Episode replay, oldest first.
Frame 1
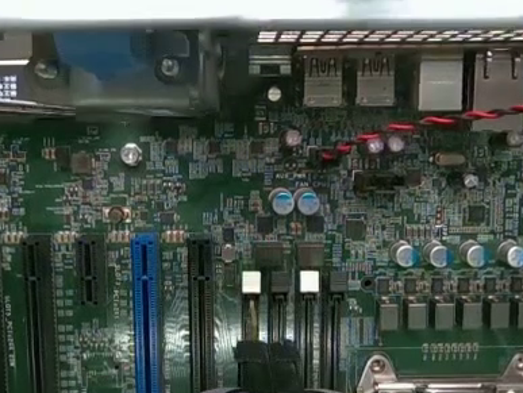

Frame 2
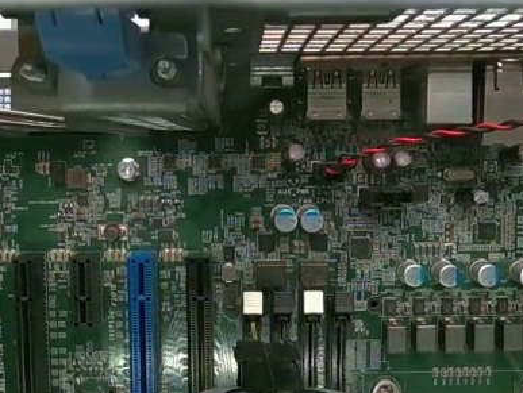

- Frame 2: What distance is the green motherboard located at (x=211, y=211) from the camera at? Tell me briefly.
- 19.3 centimeters.
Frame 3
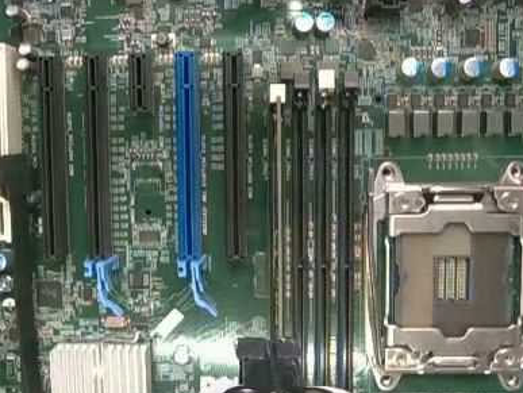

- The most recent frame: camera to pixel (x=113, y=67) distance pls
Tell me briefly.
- About 23.5 centimeters from the camera.
